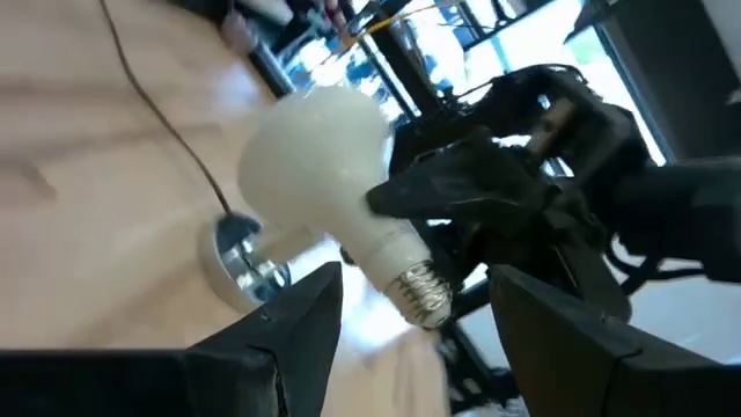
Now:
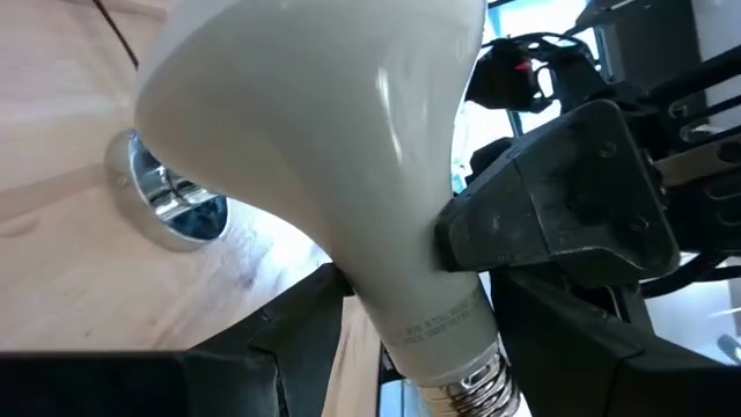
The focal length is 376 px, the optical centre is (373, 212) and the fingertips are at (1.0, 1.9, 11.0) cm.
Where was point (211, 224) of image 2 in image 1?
[281, 289]
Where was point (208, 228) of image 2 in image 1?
[279, 292]
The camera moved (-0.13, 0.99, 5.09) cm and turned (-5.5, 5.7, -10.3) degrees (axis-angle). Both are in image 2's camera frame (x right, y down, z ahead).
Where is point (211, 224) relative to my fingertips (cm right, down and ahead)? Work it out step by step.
Same point in image 1: (281, 289)
Lens distortion: small, but the point shifts too little to triangulate reliably
Depth by eye ≈ 29.2 cm
Right of the camera = (x - centre x) × depth / focal length = (211 - 373) × 29.2 / 376 = -12.6 cm
Down from the camera = (y - centre y) × depth / focal length = (224 - 212) × 29.2 / 376 = 0.9 cm
From the fingertips = (right, down, depth) - fingertips = (-12.6, 0.9, 29.2) - (1.0, 1.9, 11.0) = (-13.6, -1.0, 18.2) cm
Is that point where the fingertips would close? no
